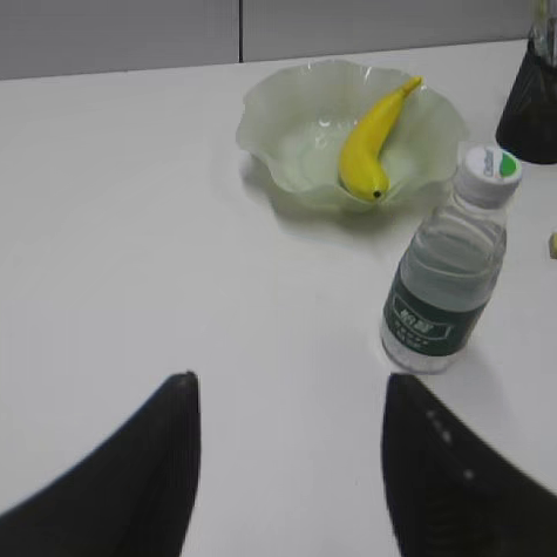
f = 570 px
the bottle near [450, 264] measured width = 2.1in
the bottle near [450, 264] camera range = 13.2in
